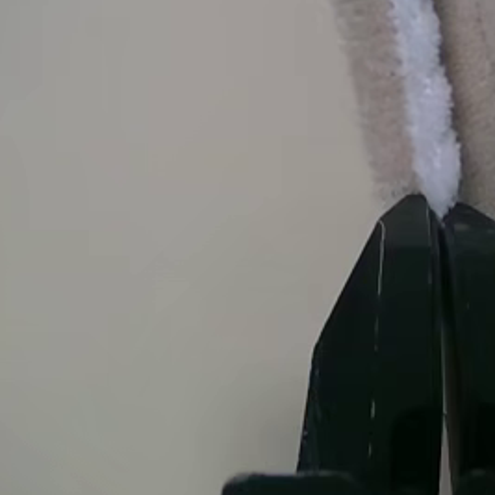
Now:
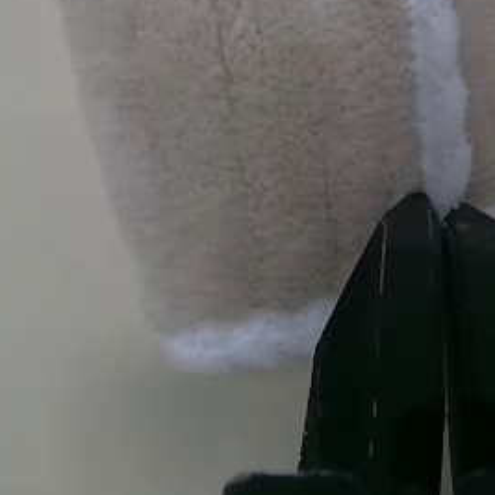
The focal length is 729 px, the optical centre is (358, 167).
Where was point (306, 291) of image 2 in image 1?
out of view
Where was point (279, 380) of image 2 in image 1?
out of view
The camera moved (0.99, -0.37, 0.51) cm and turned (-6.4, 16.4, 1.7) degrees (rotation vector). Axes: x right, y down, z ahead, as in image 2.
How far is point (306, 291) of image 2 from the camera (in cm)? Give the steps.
Same point in image 1: out of view, so can't triangulate
Depth by eye ≈ 13.1 cm
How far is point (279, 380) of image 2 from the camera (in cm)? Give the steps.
Same point in image 1: out of view, so can't triangulate
Depth by eye ≈ 14.7 cm
